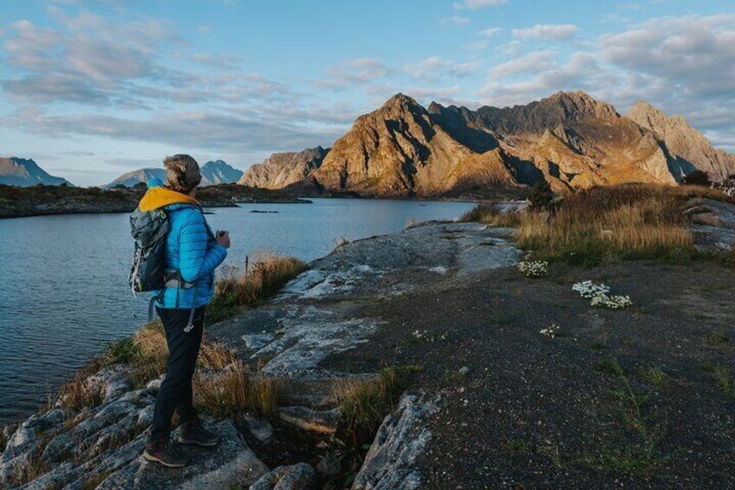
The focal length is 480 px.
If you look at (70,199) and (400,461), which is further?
(70,199)

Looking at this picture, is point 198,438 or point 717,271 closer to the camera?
point 198,438

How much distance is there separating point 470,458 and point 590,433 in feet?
4.24

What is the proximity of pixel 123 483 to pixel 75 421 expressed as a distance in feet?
11.3

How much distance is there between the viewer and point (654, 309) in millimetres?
9133

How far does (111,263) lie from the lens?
2838cm

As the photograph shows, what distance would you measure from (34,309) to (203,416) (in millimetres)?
15568

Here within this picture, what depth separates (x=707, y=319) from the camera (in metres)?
8.39

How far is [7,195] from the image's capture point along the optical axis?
6675cm

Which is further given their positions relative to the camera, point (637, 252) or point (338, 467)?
point (637, 252)

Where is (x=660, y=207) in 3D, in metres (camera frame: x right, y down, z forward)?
(11.31, -1.44, 18.38)

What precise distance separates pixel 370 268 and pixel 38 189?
79.9 m

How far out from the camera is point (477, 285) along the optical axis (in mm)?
11445

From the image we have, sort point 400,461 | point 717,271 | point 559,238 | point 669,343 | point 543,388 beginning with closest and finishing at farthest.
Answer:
point 400,461, point 543,388, point 669,343, point 717,271, point 559,238

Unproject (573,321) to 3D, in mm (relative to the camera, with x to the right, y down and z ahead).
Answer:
(3658, 1356, 8445)

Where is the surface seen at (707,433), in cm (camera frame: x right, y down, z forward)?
(330, 183, 461)

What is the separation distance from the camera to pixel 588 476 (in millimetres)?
3930

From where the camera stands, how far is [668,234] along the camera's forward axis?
47.5 feet

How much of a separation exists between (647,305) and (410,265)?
8.22 m

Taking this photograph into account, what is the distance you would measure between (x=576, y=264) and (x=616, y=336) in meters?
6.24

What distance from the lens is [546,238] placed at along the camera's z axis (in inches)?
674

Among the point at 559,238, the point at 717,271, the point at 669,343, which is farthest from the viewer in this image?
the point at 559,238

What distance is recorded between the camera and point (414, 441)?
14.9ft
